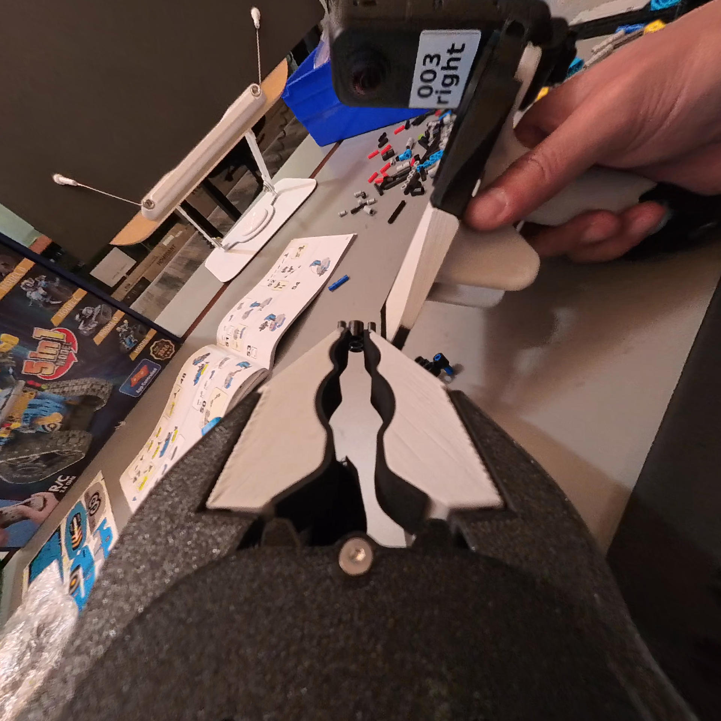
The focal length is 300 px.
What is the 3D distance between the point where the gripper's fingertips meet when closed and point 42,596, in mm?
345

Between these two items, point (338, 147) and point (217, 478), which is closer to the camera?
point (217, 478)

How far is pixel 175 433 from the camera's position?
324 mm

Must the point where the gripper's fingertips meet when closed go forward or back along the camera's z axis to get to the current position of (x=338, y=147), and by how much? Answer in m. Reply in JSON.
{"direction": "forward", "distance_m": 0.370}

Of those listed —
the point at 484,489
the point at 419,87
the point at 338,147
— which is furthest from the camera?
the point at 338,147

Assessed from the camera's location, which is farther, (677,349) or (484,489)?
(677,349)

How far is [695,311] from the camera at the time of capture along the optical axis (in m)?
0.149

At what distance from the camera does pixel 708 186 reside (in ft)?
0.439

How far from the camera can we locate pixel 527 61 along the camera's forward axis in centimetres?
12.9

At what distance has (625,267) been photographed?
0.176 m

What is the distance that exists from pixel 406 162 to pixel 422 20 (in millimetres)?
222

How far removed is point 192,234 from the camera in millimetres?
3475

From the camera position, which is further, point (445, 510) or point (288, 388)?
point (288, 388)

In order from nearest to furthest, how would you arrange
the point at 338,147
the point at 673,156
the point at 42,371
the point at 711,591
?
the point at 711,591 → the point at 673,156 → the point at 42,371 → the point at 338,147

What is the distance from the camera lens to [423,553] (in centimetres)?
5.2

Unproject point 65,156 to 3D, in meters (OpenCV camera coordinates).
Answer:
(-0.327, -0.227, 0.336)

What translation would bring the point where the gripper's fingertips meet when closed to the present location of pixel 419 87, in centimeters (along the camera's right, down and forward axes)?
(3.4, -14.3, 2.2)

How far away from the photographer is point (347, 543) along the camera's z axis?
0.057 metres

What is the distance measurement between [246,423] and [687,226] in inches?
8.61

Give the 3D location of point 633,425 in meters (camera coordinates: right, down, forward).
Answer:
(0.126, 0.030, 0.140)

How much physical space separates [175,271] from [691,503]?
12.405ft

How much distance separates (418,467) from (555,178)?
13.1 cm

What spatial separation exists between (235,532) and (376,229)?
33.1 centimetres

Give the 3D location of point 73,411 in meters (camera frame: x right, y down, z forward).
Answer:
(-0.355, 0.062, 0.374)

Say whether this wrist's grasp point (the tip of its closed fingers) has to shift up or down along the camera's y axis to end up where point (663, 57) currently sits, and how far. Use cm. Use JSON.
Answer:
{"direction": "up", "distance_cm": 9.5}

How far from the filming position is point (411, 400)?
0.300 ft

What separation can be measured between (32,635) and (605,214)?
1.522ft
